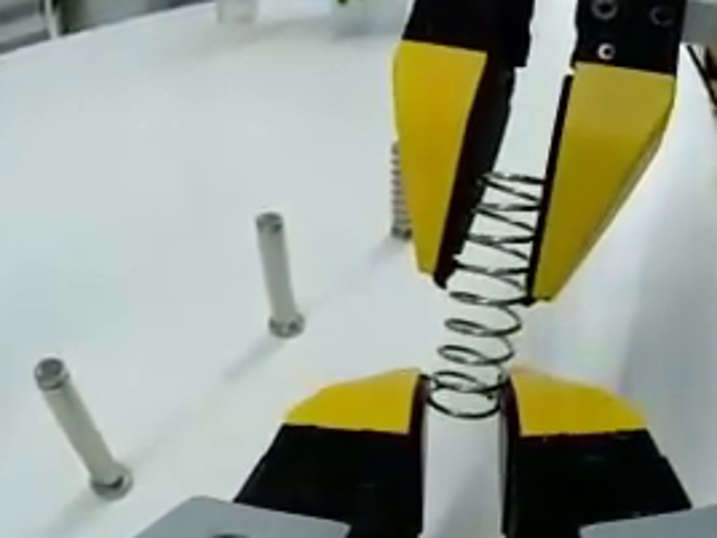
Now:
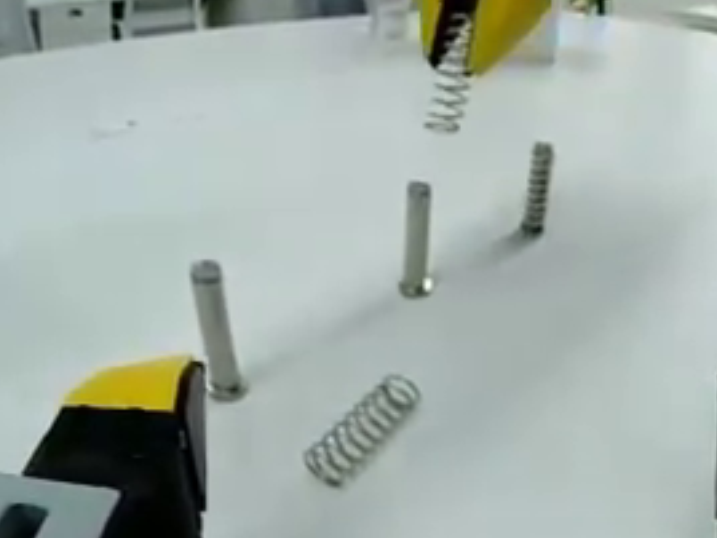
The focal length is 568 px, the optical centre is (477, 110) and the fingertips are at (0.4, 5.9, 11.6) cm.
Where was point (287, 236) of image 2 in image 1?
[148, 281]
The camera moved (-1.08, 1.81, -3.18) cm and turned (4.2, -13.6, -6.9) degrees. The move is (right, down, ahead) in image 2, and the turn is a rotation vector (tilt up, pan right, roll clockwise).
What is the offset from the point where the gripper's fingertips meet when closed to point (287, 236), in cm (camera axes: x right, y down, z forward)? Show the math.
Match in image 1: (148, 281)
Lens distortion: too large to triangulate
Depth ~ 32.3 cm
Right of the camera ~ -11.4 cm
Down from the camera ~ 7.6 cm
From the fingertips = (right, down, depth) - fingertips = (-11.4, 7.6, 32.3) - (0.4, 5.9, 11.6) = (-11.8, 1.7, 20.7) cm
Between the fingers? no
